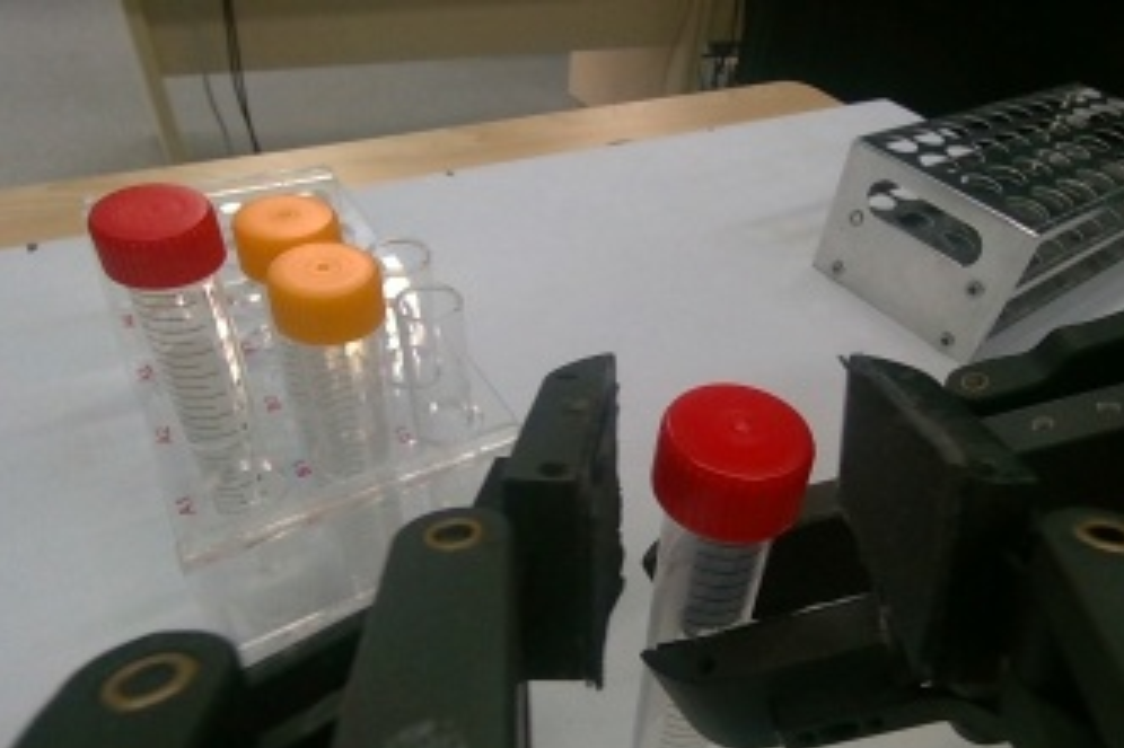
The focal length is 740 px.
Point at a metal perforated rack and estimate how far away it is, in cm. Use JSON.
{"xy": [997, 198], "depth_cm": 32.8}
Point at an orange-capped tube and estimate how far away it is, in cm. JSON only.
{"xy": [279, 221], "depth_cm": 15.1}
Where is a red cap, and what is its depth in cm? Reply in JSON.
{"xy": [732, 441], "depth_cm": 9.6}
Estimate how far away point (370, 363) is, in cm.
15.4
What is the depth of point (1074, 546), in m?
0.067
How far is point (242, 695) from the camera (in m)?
0.060
